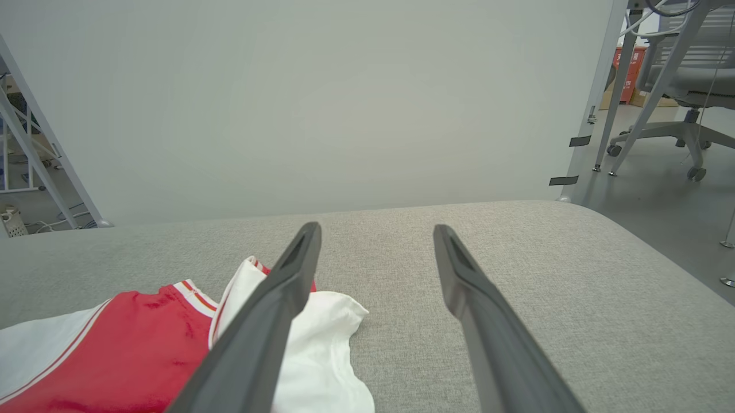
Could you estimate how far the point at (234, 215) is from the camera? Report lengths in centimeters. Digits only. 70.5
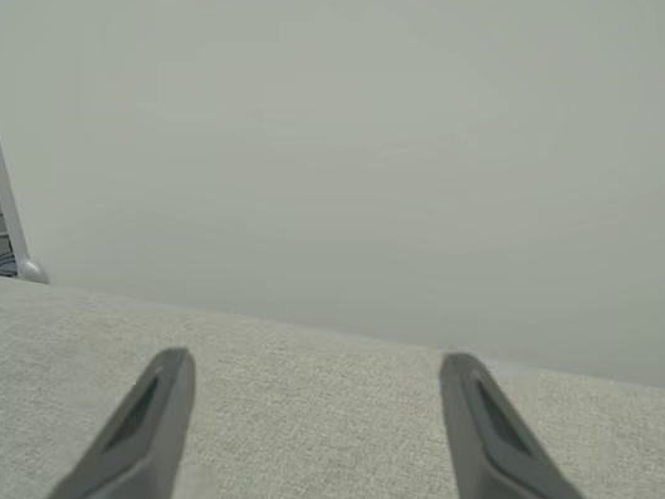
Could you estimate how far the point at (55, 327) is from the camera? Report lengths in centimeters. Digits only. 35.7
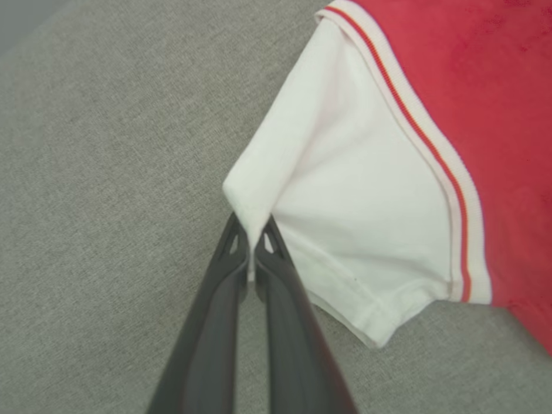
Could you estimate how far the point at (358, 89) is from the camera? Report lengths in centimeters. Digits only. 15.4
